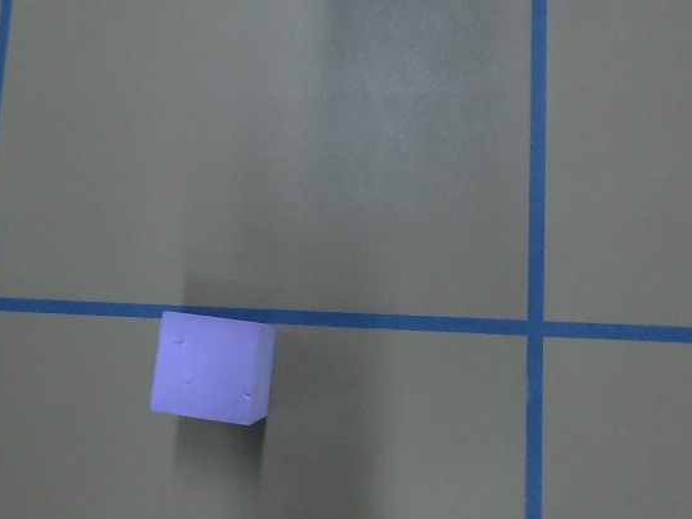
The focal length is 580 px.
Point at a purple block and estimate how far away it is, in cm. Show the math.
Location: (211, 369)
Edge pixels: (207, 419), (220, 318)
Apparent size = √((220 - 207)² + (419 - 318)²) = 102 px
Real size ≈ 6.3 cm
Distance = focal length · real size / apparent size = 580 · 6.3 / 102 = 35.8 cm
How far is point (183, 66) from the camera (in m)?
0.457
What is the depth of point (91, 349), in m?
0.441
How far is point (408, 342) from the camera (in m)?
0.407
